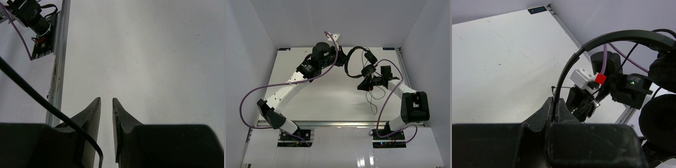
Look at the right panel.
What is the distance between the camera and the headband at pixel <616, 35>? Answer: ~0.108 m
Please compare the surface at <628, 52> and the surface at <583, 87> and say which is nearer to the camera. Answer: the surface at <583, 87>
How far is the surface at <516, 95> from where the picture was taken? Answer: ~0.501 m
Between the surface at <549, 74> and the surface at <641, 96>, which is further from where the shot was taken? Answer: the surface at <549, 74>
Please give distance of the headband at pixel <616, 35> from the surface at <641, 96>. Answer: ~0.256 m
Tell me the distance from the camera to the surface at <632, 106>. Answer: ~0.339 m
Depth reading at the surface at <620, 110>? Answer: ~0.672 m
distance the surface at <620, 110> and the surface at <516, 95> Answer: ~0.492 m
